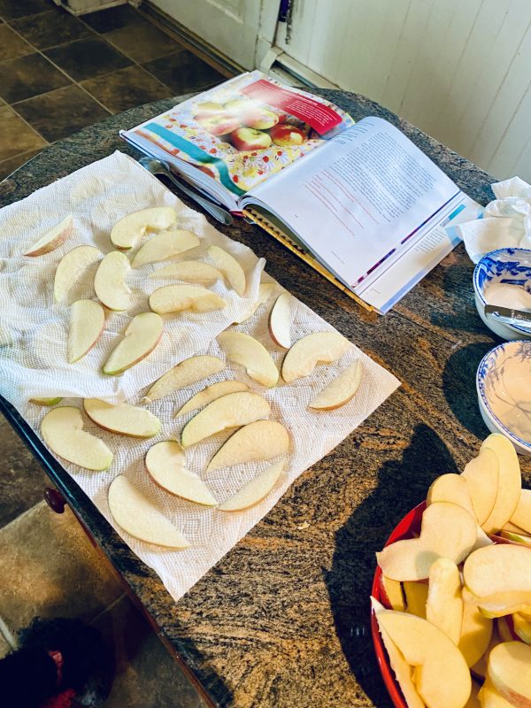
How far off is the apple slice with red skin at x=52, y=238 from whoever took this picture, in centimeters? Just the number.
80.1
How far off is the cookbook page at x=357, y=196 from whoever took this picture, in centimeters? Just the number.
87.5
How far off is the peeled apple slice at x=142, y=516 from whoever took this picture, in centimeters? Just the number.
65.5
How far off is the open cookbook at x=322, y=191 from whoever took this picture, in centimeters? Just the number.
86.3
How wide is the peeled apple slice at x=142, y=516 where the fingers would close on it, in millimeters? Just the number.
32
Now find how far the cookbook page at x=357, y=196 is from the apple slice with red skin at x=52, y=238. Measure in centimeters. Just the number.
33.0
